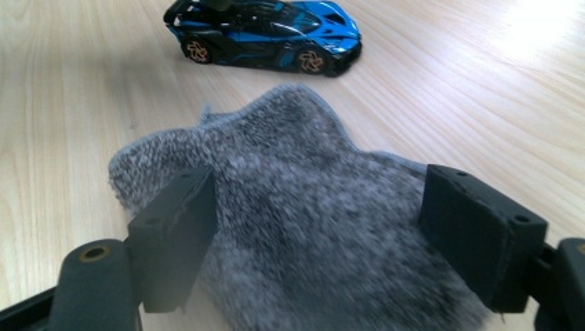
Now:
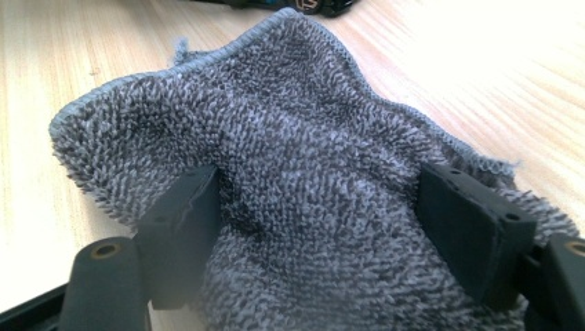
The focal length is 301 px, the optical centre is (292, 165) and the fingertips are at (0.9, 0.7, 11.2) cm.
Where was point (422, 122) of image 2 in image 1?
[394, 168]
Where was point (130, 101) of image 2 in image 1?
[164, 141]
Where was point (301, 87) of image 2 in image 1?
[294, 142]
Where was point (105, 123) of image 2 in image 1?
[144, 157]
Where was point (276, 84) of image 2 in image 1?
[275, 140]
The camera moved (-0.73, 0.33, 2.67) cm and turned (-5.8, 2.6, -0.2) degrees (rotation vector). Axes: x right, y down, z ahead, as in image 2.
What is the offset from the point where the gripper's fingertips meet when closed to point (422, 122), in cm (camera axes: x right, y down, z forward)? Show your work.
Match in image 1: (394, 168)
Lens distortion: small
Corrected for the turn = (394, 168) rotated by (5.8, -2.6, 0.2) degrees = (379, 138)
Disparity in x = 379 − 422 = -43 px
Pixels from centre = 379 − 292 = 87 px
Depth = (focal length × move right − pixels from centre × move ahead) ÷ disparity = (301 × (-0.73) − 87 × 2.67) ÷ (-43) = (-219.73 − 232.29) ÷ (-43) = -452.02 ÷ (-43) = 10.5 cm
Right of the camera = (x − centre x) × depth ÷ focal length = (422 − 292) × 10.5 ÷ 301 = 4.5 cm
Down from the camera = (y − centre y) × depth ÷ focal length = (122 − 165) × 10.5 ÷ 301 = -1.5 cm
Offset = (right, down, depth) − fingertips = (4.5, -1.5, 10.5) − (0.9, 0.7, 11.2) = (3.6, -2.2, -0.7) cm
If I closed now, would that point be between the fingertips? no
